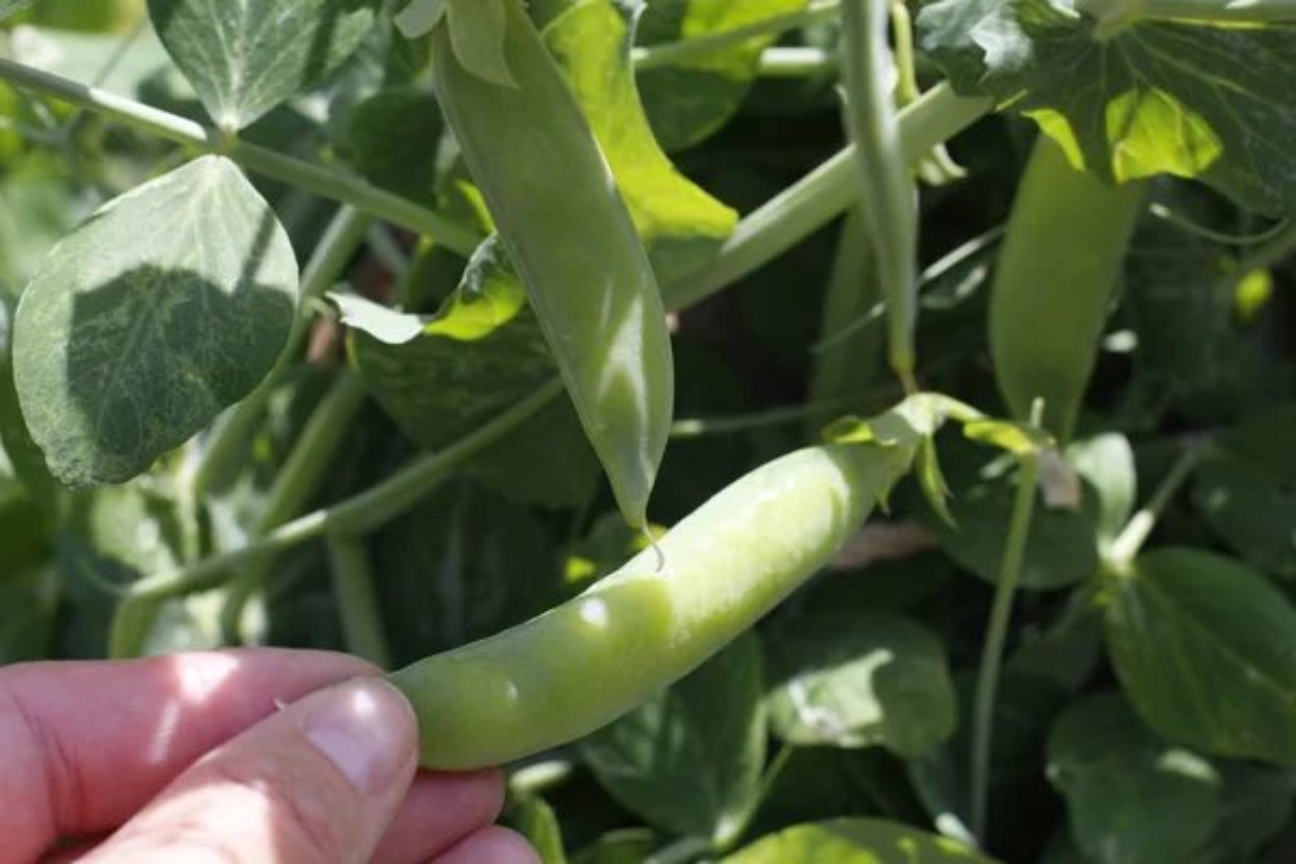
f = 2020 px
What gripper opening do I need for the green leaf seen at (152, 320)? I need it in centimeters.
3.1 cm wide.

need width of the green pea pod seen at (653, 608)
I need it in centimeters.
I'd put it at 1.6 cm.

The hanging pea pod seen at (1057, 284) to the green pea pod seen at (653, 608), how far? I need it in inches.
About 3.6 in, straight-line.

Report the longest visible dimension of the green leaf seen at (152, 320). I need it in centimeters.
close to 4.5 cm

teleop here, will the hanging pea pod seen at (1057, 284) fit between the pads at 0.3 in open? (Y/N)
N.

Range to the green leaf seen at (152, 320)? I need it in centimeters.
It's 26.7 cm away.

